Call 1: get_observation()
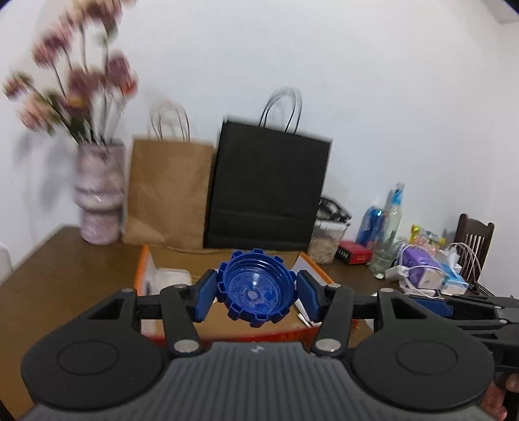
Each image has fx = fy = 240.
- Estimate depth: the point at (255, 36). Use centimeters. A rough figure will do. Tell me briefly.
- 50 centimeters from the camera.
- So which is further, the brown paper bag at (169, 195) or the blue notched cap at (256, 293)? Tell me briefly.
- It's the brown paper bag.
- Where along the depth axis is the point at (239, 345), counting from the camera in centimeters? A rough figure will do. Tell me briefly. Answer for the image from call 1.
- Its depth is about 6 centimeters.
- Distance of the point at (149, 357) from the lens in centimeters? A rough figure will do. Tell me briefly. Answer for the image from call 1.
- 5 centimeters, roughly.
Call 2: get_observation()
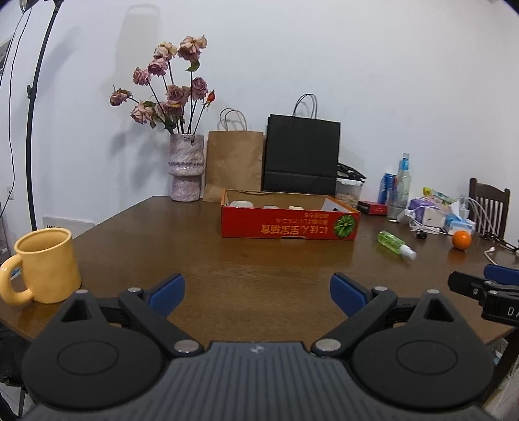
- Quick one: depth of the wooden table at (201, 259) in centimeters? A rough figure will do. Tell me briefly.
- Somewhere near 41 centimeters.
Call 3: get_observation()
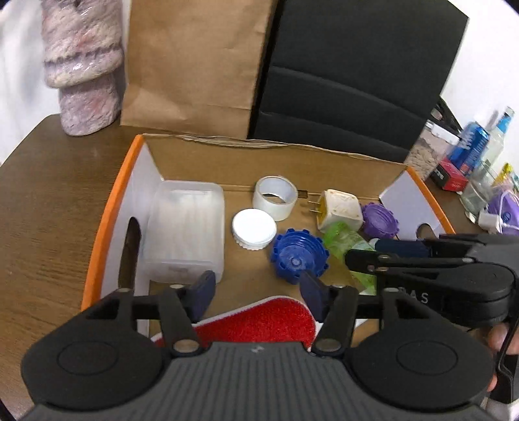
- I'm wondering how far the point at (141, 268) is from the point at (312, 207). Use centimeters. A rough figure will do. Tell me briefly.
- Around 20 centimeters, point to point.
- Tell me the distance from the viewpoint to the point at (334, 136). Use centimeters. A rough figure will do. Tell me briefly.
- About 32 centimeters from the camera.
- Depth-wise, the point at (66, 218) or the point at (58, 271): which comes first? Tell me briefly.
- The point at (58, 271) is closest.
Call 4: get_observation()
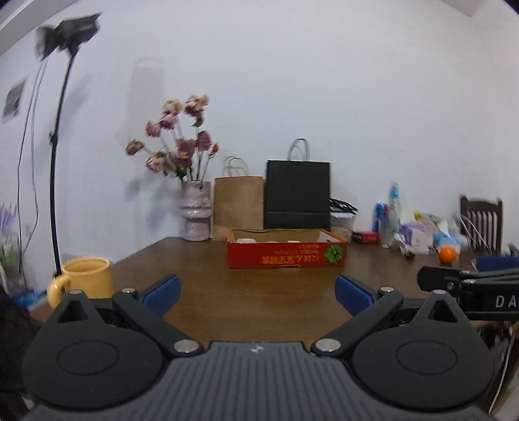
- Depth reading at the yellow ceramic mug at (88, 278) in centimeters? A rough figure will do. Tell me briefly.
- It's 30 centimeters away.
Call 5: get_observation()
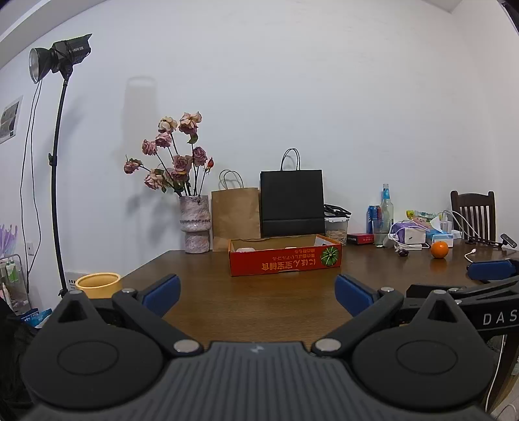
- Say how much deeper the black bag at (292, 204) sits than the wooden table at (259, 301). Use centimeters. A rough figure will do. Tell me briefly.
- It's 48 centimeters farther away.
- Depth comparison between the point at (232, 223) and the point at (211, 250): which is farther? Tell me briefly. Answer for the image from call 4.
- My answer is the point at (232, 223).
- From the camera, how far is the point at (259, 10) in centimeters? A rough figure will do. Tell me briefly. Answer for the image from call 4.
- The depth is 92 centimeters.
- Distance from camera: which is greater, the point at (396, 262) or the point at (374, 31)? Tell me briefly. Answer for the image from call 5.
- The point at (374, 31), by depth.
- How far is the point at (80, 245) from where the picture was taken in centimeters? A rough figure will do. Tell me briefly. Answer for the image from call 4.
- I'd estimate 107 centimeters.
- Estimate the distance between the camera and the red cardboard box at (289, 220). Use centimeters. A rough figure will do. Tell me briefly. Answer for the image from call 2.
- About 52 centimeters.
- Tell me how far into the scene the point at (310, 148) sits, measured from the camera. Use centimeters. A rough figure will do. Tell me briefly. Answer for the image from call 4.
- The point at (310, 148) sits about 100 centimeters away.
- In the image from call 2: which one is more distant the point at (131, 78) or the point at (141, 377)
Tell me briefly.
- The point at (131, 78) is further.
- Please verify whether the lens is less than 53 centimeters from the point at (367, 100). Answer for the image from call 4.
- No
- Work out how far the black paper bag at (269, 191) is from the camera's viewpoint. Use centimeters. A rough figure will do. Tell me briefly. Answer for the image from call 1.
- About 54 centimeters from the camera.
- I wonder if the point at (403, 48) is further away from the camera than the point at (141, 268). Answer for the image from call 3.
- Yes
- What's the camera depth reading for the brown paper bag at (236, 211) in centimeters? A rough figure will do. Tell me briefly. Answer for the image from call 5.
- That's 101 centimeters.
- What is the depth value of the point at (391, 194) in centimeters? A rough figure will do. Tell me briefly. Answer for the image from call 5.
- It's 105 centimeters away.
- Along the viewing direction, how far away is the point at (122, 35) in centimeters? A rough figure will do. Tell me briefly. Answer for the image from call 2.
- Close to 73 centimeters.
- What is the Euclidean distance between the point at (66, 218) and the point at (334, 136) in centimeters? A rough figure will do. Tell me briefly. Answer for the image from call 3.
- Roughly 35 centimeters.
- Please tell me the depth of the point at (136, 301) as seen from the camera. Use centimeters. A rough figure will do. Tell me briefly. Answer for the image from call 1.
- Roughly 9 centimeters.
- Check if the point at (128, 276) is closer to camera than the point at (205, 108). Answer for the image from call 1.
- Yes
